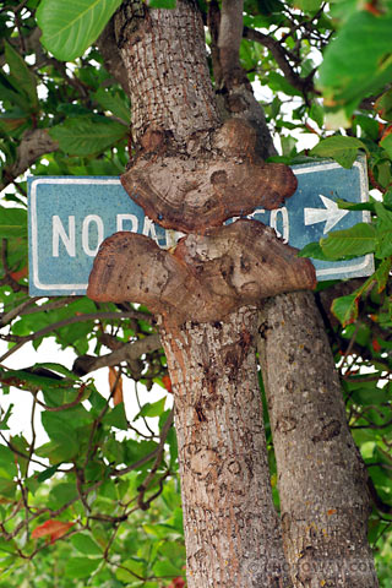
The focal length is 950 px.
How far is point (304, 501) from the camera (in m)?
1.682
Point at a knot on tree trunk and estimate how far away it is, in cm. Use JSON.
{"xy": [200, 271], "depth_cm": 156.1}
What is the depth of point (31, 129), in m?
2.264
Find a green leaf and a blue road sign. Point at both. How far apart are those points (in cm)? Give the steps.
Green leaf: pixel (87, 135), depth ≈ 202.7 cm
Blue road sign: pixel (112, 212), depth ≈ 164.4 cm
Offset across the image ≈ 21.6 cm
Depth offset = 202.7 - 164.4 = 38.3 cm
Total distance = sqrt(offset across the image^2 + depth offset^2) = sqrt(21.6^2 + 38.3^2) = 44.0 cm
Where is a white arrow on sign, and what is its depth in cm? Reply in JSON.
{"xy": [325, 213], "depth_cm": 161.6}
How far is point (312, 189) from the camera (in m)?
1.627
